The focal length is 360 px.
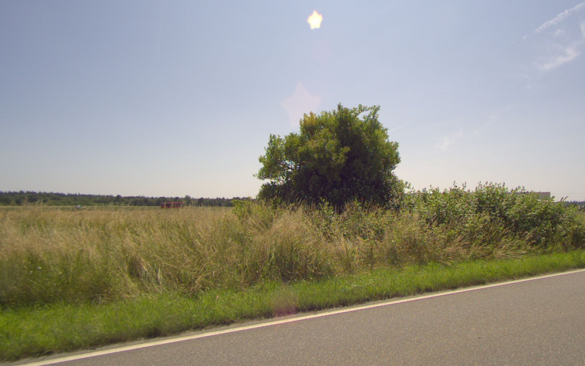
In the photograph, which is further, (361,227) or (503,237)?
(503,237)

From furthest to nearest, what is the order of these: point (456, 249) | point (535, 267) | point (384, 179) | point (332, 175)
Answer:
point (384, 179), point (332, 175), point (456, 249), point (535, 267)

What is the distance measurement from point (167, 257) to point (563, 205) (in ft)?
55.9

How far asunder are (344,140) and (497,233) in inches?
262

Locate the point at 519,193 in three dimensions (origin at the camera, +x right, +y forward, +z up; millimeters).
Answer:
(8959, 13744, -366)

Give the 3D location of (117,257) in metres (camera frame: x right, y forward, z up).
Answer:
(-3.56, 7.40, -1.47)

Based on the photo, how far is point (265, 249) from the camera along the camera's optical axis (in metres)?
7.36

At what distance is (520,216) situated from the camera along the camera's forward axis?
12.9 meters

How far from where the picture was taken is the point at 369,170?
14.7m

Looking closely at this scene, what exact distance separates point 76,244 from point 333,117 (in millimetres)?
10984

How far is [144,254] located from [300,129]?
1127 cm

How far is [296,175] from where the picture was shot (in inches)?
603

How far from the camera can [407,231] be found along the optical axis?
1012 cm

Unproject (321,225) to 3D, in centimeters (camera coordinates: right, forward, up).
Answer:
(85, 1036, -117)

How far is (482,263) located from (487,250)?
10.3ft

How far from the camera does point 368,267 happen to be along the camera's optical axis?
8.52 meters

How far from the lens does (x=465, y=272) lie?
7458 mm

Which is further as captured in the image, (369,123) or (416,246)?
(369,123)

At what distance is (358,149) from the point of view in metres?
14.9

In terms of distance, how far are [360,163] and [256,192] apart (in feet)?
15.5

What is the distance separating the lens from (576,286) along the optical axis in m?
6.53

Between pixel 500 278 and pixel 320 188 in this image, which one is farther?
pixel 320 188

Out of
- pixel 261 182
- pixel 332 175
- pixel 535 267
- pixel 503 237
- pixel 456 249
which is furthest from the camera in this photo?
pixel 261 182
